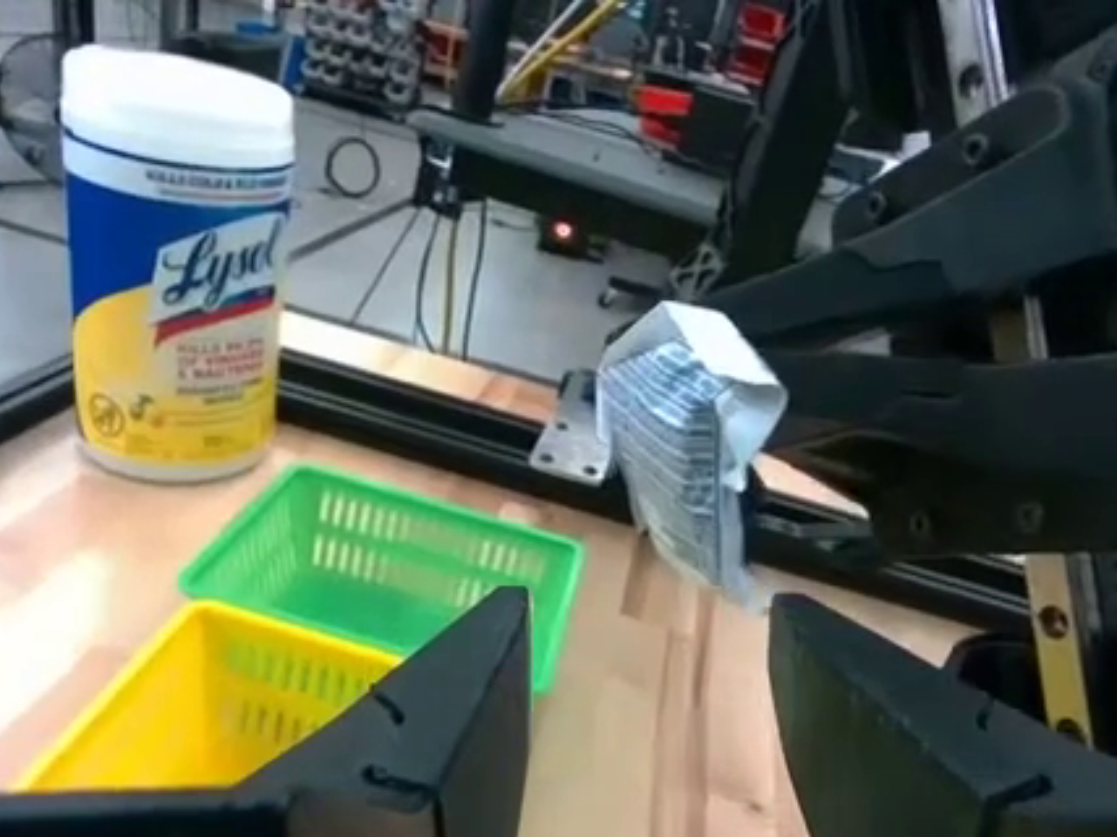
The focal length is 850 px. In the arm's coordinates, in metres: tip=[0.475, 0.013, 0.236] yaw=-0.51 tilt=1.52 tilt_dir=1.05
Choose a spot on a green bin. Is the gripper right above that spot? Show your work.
Green bin: at (351, 558)
Going straight down, the gripper lands at: (661, 626)
Offset right in the image ≈ -0.088 m
Offset up in the image ≈ 0.291 m
Image right, in the arm's axes = (cos(yaw), sin(yaw)) = (cos(-0.51), sin(-0.51)) = (0.873, -0.488)
Image up, in the arm's axes = (-sin(yaw), cos(yaw)) = (0.488, 0.873)
Move = offset right × image right + offset up × image up = -0.088 × (0.873, -0.488) + 0.291 × (0.488, 0.873) = (0.065, 0.297) m
Goal = tip + move = (0.475, 0.013) + (0.065, 0.297) = (0.540, 0.310) m
Length of the move = √(0.065² + 0.297²) = 0.304 m
Lined up (within 0.02 m)? 0.304 ≥ 0.02, so no
